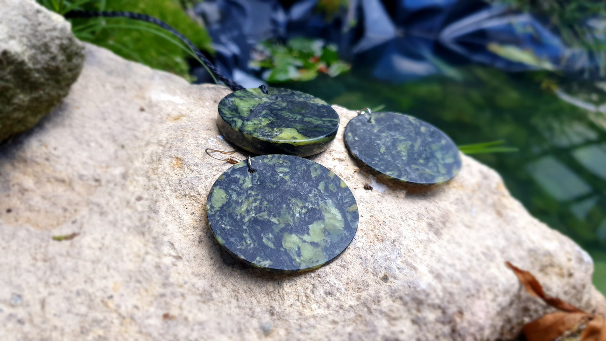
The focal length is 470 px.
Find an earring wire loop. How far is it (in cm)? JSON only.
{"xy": [231, 158], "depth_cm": 13.1}
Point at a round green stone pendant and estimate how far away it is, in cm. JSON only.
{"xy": [282, 214], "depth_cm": 11.4}
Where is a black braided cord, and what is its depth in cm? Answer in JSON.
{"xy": [163, 26], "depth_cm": 15.7}
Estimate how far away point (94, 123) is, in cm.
14.7
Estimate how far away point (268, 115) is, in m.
0.134
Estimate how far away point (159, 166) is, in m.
0.129
